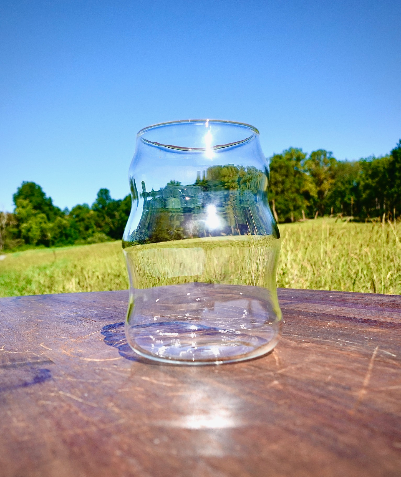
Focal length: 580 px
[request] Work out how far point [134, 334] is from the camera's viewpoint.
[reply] ~28.0 centimeters
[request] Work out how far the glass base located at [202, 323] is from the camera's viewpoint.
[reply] ~29.1 centimeters
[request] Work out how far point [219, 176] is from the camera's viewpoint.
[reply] ~28.6 centimeters
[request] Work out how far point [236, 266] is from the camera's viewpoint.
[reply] ~29.3 centimeters
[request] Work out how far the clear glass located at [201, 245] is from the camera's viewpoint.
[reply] ~28.7 centimeters
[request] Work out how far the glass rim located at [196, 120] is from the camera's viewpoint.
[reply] ~28.2 centimeters
